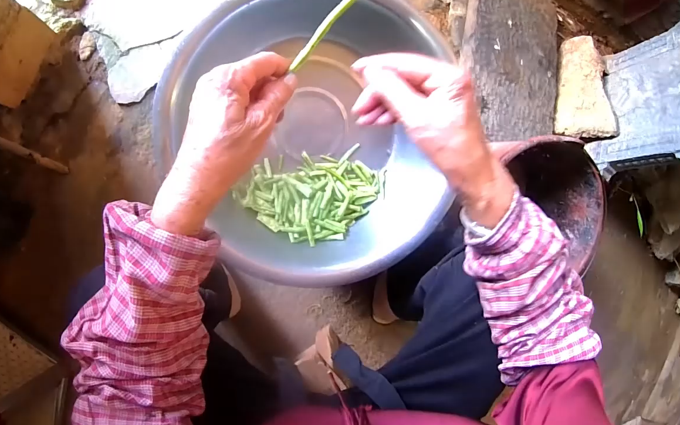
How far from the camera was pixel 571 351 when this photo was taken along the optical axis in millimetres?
262

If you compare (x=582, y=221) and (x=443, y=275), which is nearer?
(x=443, y=275)

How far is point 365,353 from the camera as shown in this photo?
778mm

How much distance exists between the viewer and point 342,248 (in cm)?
51.4

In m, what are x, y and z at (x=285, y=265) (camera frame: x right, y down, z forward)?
(-0.073, 0.072, 0.483)

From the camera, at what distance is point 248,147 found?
9.15 inches

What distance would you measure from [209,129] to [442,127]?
0.165 meters

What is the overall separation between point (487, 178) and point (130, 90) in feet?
2.505

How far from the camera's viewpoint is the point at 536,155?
0.675 m

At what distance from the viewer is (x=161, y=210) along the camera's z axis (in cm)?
22.1

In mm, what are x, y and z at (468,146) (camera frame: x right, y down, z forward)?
(96, -47, 253)

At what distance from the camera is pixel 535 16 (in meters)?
0.775

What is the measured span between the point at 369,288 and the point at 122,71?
2.447 ft

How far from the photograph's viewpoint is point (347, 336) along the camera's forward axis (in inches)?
30.25

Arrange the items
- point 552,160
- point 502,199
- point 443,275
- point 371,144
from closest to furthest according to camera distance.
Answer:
point 502,199, point 443,275, point 371,144, point 552,160

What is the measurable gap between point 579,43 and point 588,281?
67.3cm

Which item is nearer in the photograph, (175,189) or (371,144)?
(175,189)

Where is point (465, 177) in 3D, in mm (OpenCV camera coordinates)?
(94, -26, 261)

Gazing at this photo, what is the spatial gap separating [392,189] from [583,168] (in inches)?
14.37

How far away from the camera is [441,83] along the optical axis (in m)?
0.252

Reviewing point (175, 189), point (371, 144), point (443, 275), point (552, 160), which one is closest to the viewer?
point (175, 189)

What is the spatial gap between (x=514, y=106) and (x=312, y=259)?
2.041 feet
